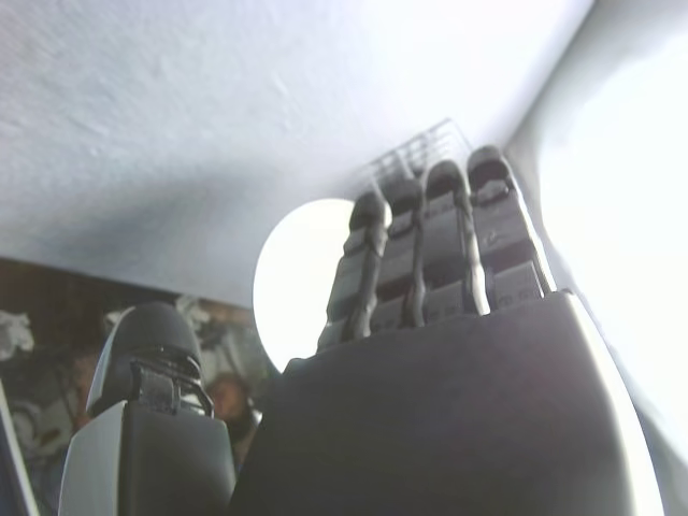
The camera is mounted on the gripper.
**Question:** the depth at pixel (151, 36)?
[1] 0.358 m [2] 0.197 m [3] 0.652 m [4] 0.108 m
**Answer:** [2]

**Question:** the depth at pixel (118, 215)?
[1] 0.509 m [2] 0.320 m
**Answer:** [2]

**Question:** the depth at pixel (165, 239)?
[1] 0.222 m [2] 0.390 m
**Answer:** [2]

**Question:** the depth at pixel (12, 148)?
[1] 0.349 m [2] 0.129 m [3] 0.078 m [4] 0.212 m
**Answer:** [4]

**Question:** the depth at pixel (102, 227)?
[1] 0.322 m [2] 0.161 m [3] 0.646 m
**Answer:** [1]

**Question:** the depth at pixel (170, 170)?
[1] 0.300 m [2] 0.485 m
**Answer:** [1]

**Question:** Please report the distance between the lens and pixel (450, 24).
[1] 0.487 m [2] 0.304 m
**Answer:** [2]

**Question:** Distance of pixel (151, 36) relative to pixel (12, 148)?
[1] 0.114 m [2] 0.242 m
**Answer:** [1]

